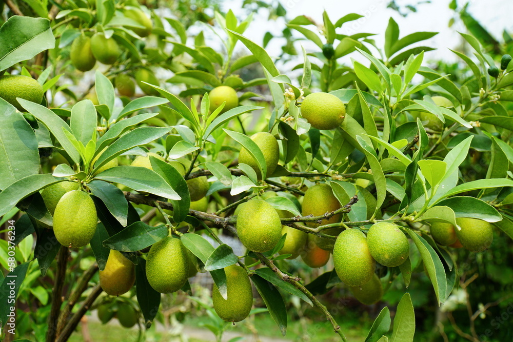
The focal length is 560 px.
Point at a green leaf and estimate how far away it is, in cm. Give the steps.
Location: (139, 180)
Opposite edges: (101, 172), (179, 197)
Size in pixels = √((179 - 101)² + (197 - 172)²) = 82 px
Real size ≈ 5.5 cm
Depth = focal length · real size / size in pixels = 560 · 5.5 / 82 = 37.6 cm
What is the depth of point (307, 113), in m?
0.399
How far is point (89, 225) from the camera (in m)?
0.363
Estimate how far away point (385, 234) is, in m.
0.361
